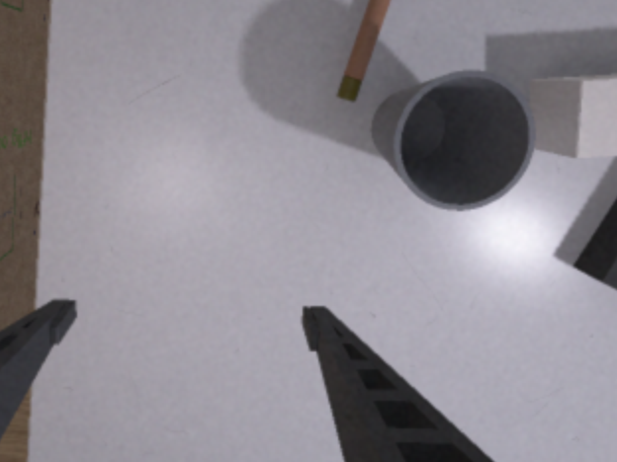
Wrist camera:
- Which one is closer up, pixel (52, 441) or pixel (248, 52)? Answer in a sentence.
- Of pixel (52, 441) and pixel (248, 52), nearest the camera position is pixel (248, 52).
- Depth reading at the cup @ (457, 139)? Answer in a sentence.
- Along the camera's viewing axis, the cup @ (457, 139) is 31.1 centimeters out.
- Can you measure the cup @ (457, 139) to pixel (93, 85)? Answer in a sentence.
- In the real scene, the cup @ (457, 139) and pixel (93, 85) are separated by 21.9 centimeters, point to point.
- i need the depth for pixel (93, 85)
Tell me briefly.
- Pixel (93, 85) lies at roughly 28.6 centimeters from the camera.
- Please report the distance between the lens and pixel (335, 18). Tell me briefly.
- From the lens, pixel (335, 18) is about 29.8 centimeters away.
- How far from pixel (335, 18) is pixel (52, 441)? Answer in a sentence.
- The actual distance between pixel (52, 441) and pixel (335, 18) is close to 33.9 centimeters.
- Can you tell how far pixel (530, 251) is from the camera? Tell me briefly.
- The distance between the lens and pixel (530, 251) is 36.2 centimeters.
